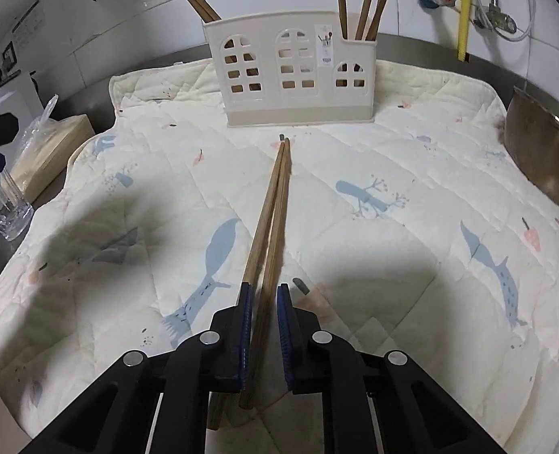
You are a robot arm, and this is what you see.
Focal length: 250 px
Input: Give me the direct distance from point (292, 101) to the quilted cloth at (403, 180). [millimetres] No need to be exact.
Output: 158 mm.
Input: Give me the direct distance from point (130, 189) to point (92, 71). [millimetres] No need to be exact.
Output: 422 mm.
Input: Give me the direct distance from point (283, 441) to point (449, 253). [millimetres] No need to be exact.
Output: 153 mm.
